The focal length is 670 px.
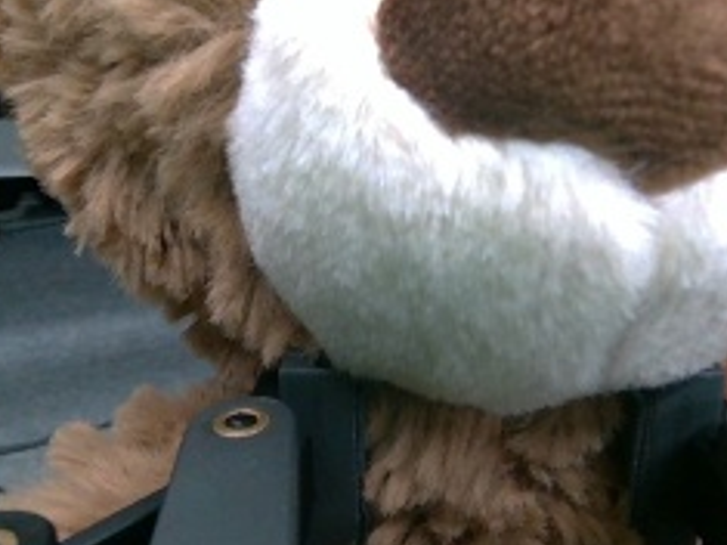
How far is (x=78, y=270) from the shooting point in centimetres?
191.0

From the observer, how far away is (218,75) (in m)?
0.081

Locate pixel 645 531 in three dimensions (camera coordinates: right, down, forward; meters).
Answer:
(0.033, 0.030, 0.076)

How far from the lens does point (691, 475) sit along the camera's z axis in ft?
0.241

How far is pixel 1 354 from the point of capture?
1.562 meters

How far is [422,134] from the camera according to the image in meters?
0.062

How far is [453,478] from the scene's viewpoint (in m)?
0.079

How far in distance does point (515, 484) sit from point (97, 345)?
1.701m

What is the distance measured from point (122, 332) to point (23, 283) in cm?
33.1

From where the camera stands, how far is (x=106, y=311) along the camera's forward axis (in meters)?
1.764

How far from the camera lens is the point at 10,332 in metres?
1.630

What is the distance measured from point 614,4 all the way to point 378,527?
0.062m

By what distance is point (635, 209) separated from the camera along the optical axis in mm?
60

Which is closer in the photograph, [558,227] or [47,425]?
[558,227]

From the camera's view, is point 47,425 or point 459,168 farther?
point 47,425

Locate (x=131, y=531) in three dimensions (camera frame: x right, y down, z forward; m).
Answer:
(-0.023, 0.026, 0.068)

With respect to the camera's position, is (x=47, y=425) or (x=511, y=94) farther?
(x=47, y=425)

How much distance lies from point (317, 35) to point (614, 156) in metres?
0.030

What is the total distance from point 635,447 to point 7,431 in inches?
59.71

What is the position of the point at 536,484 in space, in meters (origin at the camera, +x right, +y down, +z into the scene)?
(0.021, 0.025, 0.079)

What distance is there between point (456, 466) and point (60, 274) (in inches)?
77.78
